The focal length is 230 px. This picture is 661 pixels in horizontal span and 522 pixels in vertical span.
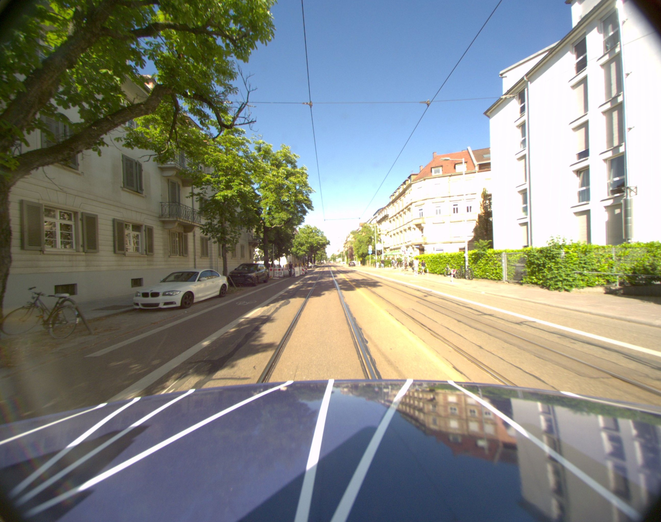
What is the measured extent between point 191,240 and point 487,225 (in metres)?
36.1

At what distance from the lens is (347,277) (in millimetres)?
20657

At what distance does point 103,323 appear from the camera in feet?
22.9

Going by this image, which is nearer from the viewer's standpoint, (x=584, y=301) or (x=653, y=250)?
(x=584, y=301)

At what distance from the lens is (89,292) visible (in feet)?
32.1

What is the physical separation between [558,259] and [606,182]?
26.7ft

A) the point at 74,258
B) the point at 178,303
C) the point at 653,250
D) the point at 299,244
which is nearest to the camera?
the point at 178,303

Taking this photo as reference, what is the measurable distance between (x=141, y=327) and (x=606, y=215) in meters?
22.6

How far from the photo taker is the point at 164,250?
14433 mm

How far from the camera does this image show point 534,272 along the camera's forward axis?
11.4 metres

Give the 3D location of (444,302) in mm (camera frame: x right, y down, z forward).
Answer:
(4090, 1409, 8397)

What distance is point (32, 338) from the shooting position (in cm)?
538

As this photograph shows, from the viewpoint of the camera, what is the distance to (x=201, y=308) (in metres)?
8.90

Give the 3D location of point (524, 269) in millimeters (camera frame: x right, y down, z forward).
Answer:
(9585, 277, 11540)

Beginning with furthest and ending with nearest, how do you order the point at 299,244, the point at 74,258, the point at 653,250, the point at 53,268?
the point at 299,244 > the point at 653,250 > the point at 74,258 > the point at 53,268

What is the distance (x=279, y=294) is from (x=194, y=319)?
5330 millimetres

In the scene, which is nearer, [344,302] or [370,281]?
[344,302]

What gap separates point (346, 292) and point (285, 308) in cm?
410

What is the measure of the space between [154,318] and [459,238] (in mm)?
41331

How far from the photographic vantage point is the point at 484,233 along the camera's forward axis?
110ft

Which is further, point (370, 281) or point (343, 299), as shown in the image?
point (370, 281)

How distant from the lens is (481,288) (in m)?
12.3

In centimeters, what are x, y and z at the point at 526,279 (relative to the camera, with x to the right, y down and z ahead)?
(990, 79, 1178)
